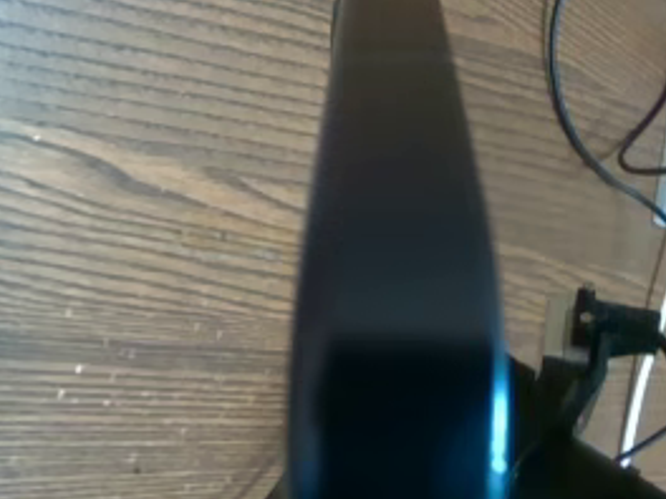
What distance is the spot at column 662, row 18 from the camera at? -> 58.9 cm
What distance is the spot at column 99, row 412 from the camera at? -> 32.0 cm
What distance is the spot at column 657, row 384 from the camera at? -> 68.8 cm
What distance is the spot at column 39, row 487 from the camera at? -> 30.8 cm
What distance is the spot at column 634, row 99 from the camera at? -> 58.1 cm
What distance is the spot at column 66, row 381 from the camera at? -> 30.7 cm
